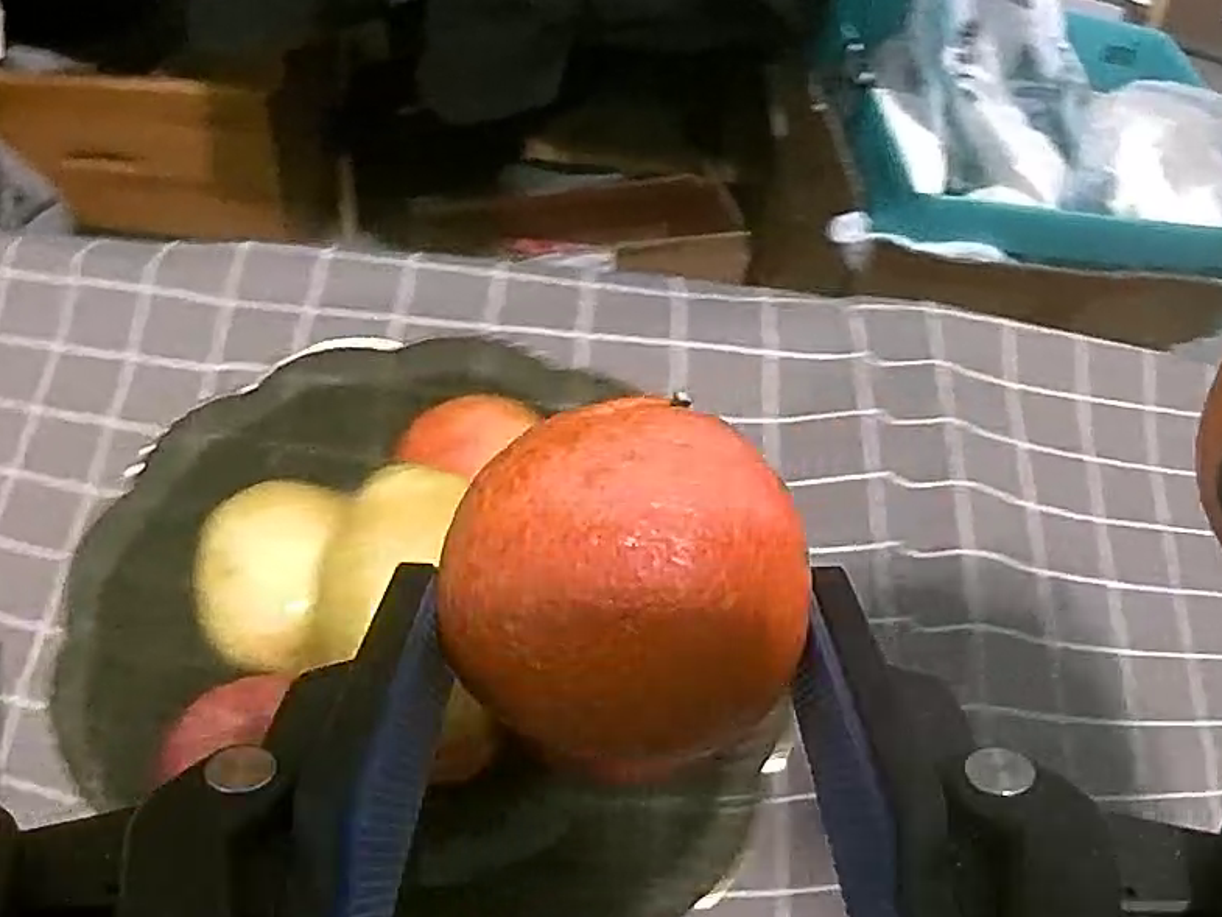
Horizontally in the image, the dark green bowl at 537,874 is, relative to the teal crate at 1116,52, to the left.
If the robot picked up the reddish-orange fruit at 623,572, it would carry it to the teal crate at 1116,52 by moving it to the right in the frame.
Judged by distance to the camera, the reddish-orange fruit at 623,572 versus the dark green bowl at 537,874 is closer.
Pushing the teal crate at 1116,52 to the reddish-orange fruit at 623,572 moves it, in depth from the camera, closer
